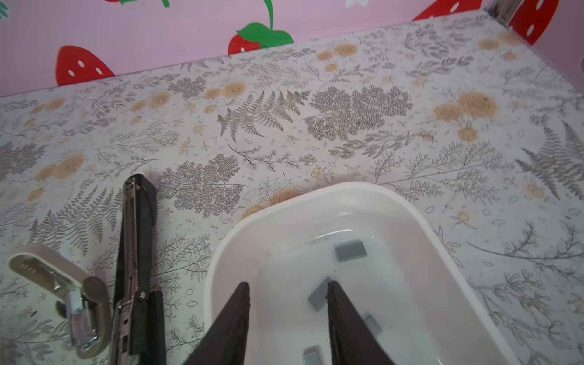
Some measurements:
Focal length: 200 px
- forward gap from the jaw tips along the gripper's pointing direction to the white tray @ (274, 252) (inches): 3.6
- the white tray @ (274, 252) horizontal offset from tool tip (inches; positive means left): 0.5
